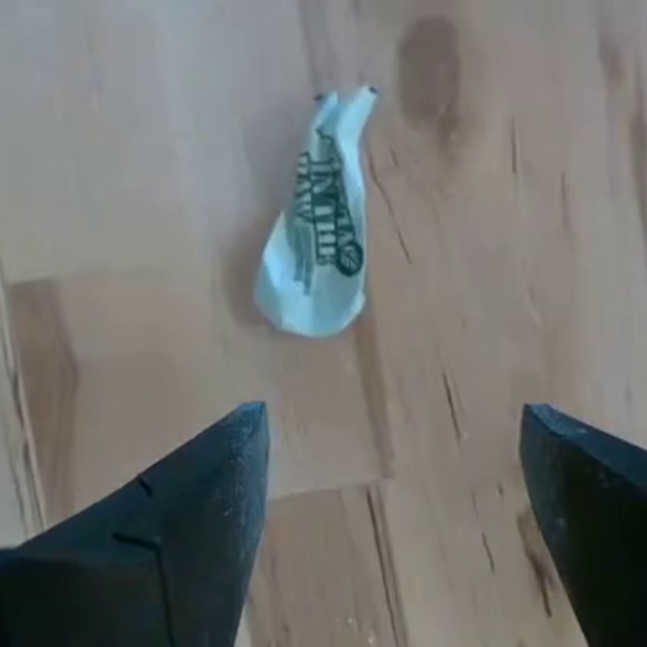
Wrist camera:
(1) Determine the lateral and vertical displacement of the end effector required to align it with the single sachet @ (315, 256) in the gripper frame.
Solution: It's 1.8 cm left and 2.1 cm up in the gripper's frame.
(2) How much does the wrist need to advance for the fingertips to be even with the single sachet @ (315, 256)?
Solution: That'd be 4.5 cm.
